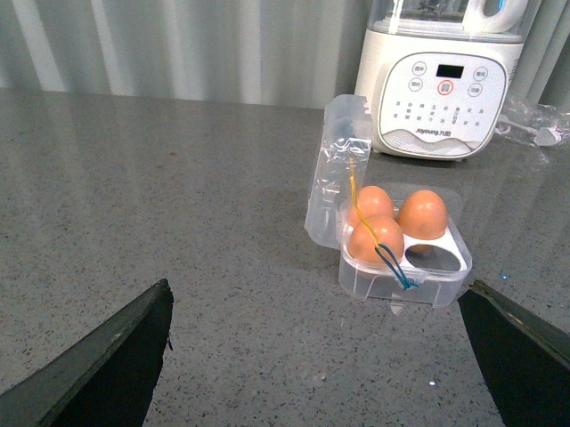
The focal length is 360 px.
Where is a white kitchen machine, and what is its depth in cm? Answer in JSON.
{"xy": [440, 58], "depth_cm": 44.2}
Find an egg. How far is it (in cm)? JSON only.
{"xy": [388, 233], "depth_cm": 27.1}
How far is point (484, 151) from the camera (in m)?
0.595
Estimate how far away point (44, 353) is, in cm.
23.5
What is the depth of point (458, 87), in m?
0.455
